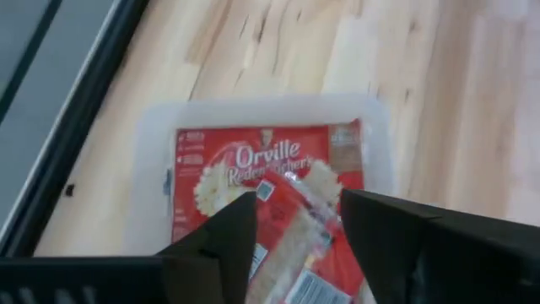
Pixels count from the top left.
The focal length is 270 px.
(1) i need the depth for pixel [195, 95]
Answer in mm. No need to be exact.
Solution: 294 mm.
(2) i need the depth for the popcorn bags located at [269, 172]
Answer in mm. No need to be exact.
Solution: 208 mm.
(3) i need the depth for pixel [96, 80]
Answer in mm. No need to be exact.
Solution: 298 mm.
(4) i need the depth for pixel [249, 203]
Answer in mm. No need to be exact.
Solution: 92 mm.
